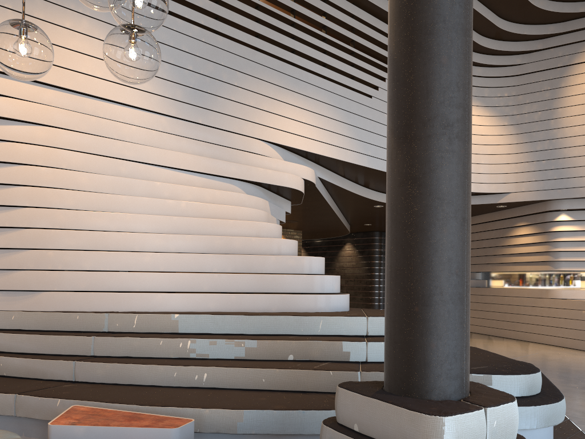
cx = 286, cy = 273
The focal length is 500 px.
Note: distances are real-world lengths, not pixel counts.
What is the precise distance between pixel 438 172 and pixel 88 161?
3549 mm

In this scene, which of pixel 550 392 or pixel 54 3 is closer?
pixel 550 392

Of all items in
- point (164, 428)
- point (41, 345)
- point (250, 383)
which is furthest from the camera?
point (41, 345)

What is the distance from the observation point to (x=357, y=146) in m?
7.27

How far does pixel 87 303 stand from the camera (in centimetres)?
435

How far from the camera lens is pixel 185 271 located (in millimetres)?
4596

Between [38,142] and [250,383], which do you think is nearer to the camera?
[250,383]

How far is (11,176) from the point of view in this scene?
168 inches

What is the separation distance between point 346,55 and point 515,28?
3.81 m

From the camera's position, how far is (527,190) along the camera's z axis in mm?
9212

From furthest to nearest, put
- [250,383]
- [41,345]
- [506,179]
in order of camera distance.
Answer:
[506,179] → [41,345] → [250,383]

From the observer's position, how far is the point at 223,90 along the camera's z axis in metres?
5.66

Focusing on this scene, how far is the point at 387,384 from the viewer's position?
2.26m

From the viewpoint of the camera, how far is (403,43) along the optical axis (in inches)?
86.9

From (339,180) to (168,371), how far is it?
5.04m

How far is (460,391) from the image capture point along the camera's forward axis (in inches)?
84.6

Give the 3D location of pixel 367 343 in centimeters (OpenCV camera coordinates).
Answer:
(64, 55, 400)

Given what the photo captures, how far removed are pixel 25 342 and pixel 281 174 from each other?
11.1ft

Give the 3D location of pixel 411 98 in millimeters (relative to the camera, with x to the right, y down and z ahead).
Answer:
(539, -759, 2172)

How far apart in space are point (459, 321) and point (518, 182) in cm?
820

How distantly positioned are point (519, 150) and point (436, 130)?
8219 mm

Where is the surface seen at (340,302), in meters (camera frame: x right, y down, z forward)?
(0.51, 0.27, 4.75)

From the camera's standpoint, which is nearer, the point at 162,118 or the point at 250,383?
the point at 250,383
